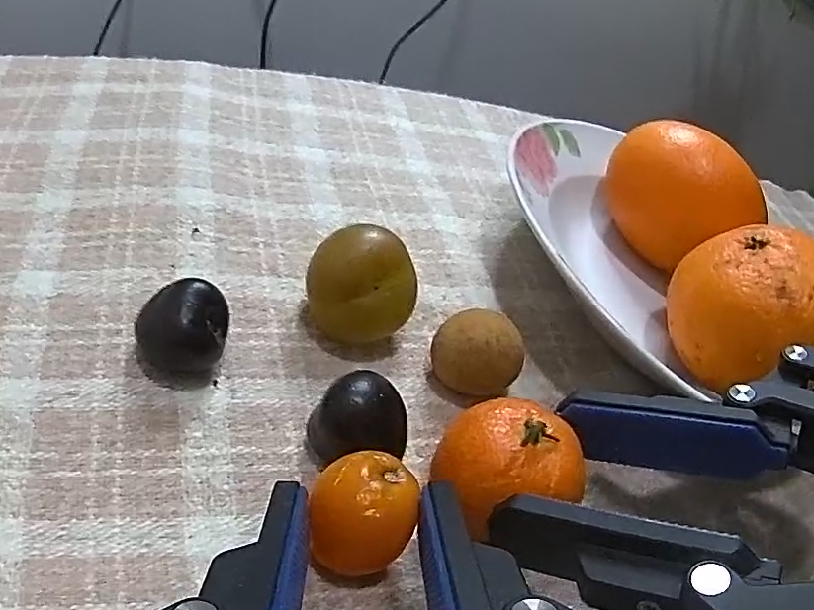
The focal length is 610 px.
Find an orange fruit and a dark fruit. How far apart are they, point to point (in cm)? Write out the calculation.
Orange fruit: pixel (680, 188), depth ~ 21.2 cm
Dark fruit: pixel (180, 331), depth ~ 14.2 cm
Offset across the image ~ 18.0 cm
Depth offset = 21.2 - 14.2 = 7.0 cm
Total distance = sqrt(offset across the image**2 + depth offset**2) = sqrt(18.0**2 + 7.0**2) = 19.3 cm
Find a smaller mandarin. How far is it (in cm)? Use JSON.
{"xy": [367, 496], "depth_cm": 11.9}
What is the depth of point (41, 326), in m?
0.149
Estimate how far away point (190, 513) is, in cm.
13.0
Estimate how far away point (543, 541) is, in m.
0.115
